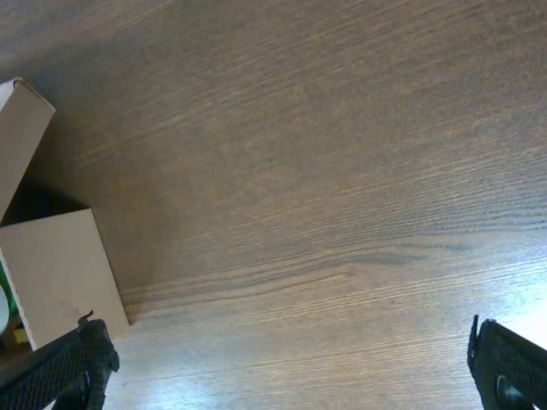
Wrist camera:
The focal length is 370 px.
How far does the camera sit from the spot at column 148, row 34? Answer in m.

0.341 m.

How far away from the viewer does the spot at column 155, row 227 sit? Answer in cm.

37.4 cm.

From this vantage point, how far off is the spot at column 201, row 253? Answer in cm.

36.5 cm.

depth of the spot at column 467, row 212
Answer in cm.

29.0 cm.

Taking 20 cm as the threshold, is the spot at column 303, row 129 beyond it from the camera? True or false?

True.

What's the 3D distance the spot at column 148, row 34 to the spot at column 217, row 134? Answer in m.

0.111 m.

